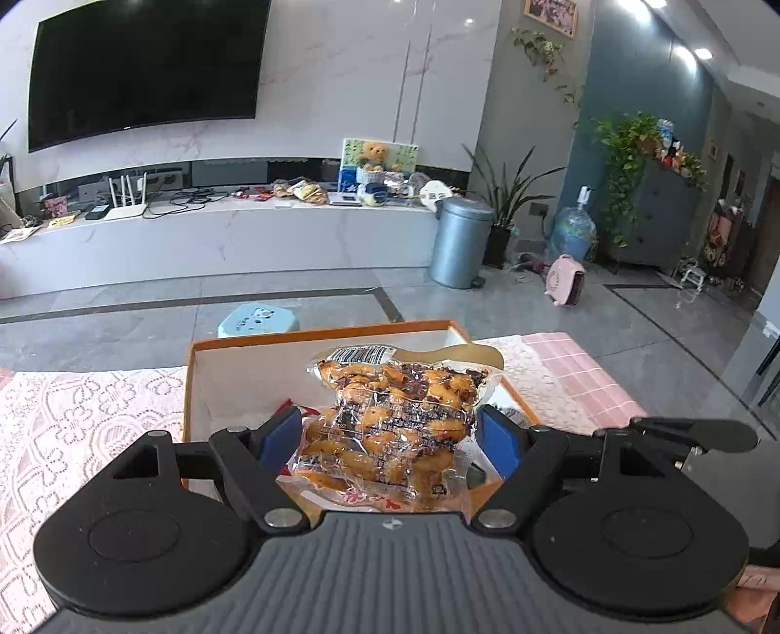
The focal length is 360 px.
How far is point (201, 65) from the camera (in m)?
1.05
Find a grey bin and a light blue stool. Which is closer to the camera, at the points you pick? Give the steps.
Grey bin: pixel (461, 242), depth ≈ 156.0 cm
Light blue stool: pixel (256, 320), depth ≈ 99.1 cm
Compare the depths: 99.1 < 156.0
Closer to the camera: light blue stool
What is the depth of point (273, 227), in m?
1.45
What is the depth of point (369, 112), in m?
1.51
